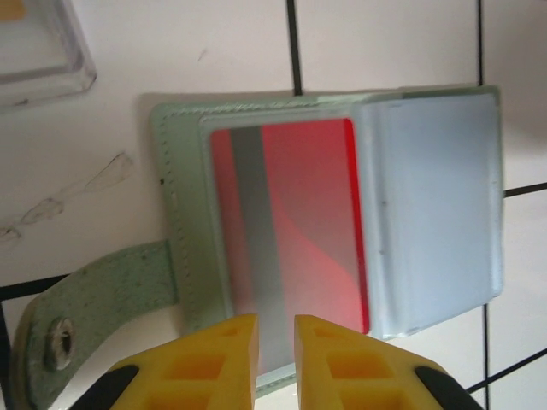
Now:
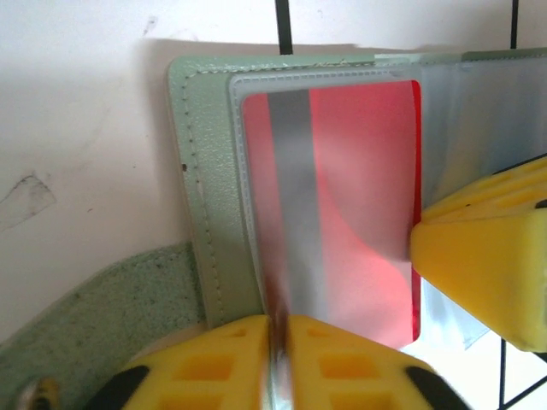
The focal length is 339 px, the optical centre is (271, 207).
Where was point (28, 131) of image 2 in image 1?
[123, 124]
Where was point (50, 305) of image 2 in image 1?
[129, 244]
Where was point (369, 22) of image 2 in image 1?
[357, 50]
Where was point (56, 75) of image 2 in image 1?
[142, 87]
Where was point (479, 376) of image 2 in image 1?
[463, 344]
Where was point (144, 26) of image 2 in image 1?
[198, 55]
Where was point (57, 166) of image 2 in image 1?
[139, 148]
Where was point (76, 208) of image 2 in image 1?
[149, 177]
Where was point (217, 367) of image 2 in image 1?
on the gripper
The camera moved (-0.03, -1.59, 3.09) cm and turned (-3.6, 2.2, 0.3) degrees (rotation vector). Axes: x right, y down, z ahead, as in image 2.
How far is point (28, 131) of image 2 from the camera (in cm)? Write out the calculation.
Same point in image 1: (123, 124)
Lens distortion: small
Without the rotation = (123, 124) rotated by (3.6, -2.2, -0.3) degrees = (104, 100)
Disparity in x = 104 - 28 = 76 px
Pixels from centre = 104 - 271 = -167 px
Depth = (focal length × move right - pixels from centre × move ahead) / disparity = (339 × (-0.03) - (-167) × 3.09) / 76 = (-10.17 - (-516.03)) / 76 = 505.86 / 76 = 6.7 cm
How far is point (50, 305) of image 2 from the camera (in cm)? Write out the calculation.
Same point in image 1: (129, 244)
Lens distortion: small
Without the rotation = (129, 244) rotated by (3.6, -2.2, -0.3) degrees = (114, 224)
Disparity in y = 224 - 305 = -81 px
Pixels from centre = 224 - 207 = 17 px
Depth = (focal length × move down - pixels from centre × move ahead) / disparity = (339 × (-1.59) - 17 × 3.09) / (-81) = (-539.01 - 52.53) / (-81) = -591.54 / (-81) = 7.3 cm
